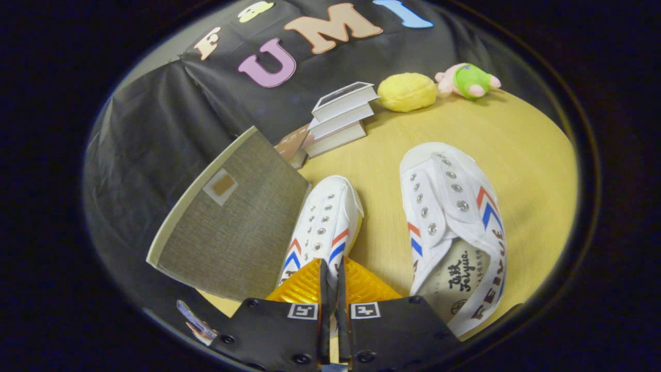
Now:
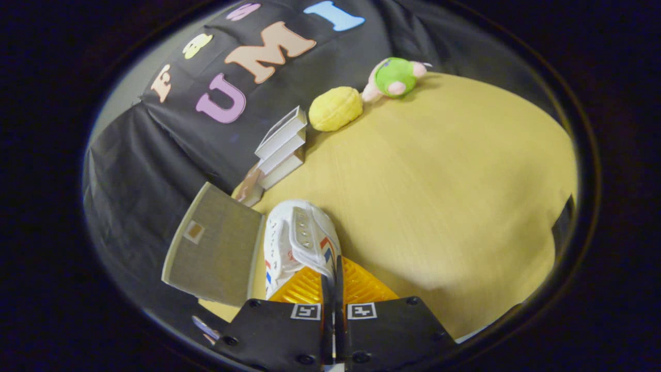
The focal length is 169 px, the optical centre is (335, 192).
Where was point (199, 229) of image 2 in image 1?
[230, 183]
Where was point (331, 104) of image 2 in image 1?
[411, 85]
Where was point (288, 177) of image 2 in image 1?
[343, 148]
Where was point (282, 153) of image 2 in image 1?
[344, 119]
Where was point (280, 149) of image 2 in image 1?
[344, 114]
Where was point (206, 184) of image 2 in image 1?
[251, 128]
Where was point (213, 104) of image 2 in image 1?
[258, 66]
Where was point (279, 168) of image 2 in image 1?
[335, 135]
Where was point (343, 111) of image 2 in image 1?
[420, 95]
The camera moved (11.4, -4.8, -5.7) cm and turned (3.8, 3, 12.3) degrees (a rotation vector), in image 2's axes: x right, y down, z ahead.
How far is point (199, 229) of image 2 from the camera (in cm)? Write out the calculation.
Match in image 1: (230, 183)
Lens distortion: too large to triangulate
Depth ≈ 23.7 cm
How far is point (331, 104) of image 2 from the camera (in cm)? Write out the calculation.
Match in image 1: (411, 85)
Lens distortion: too large to triangulate
Depth ≈ 38.6 cm
